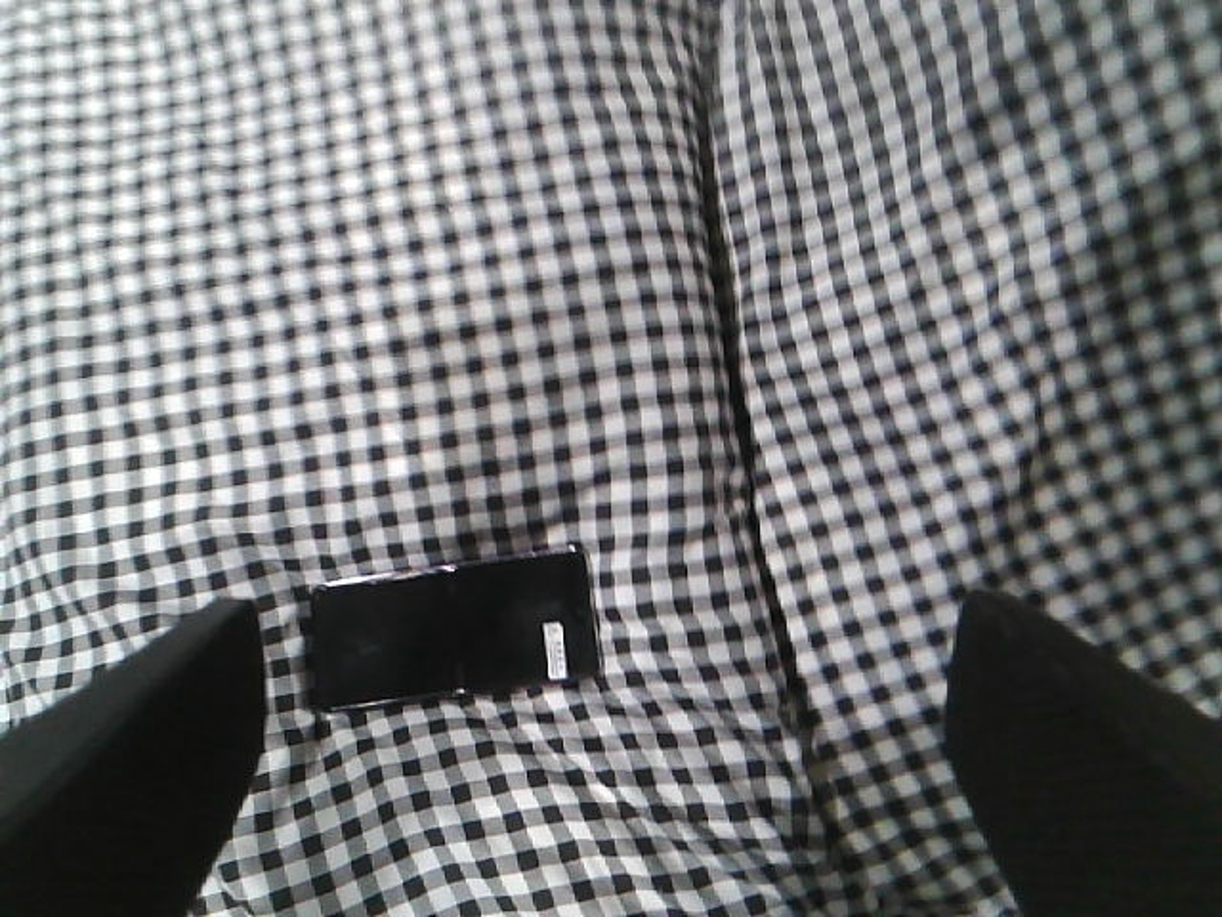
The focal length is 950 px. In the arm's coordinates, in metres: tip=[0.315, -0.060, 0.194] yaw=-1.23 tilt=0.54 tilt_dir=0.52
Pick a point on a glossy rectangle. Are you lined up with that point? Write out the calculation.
Glossy rectangle: pixel (457, 627)
Spot straight below the gripper: (675, 604)
Offset right in the picture ≈ -0.126 m
Offset up in the picture ≈ -0.016 m
Picture right, in the arm's axes = (cos(yaw), sin(yaw)) = (cos(-1.23), sin(-1.23)) = (0.334, -0.942)
Picture up, in the arm's axes = (-sin(yaw), cos(yaw)) = (0.942, 0.334)
Move = offset right × picture right + offset up × picture up = -0.126 × (0.334, -0.942) + (-0.016) × (0.942, 0.334) = (-0.057, 0.113) m
New position = tip + move = (0.315, -0.060) + (-0.057, 0.113) = (0.258, 0.053) m
Distance to move = √((-0.057)² + 0.113²) = 0.127 m
Lined up (within 0.02 m)? 0.127 ≥ 0.02, so no
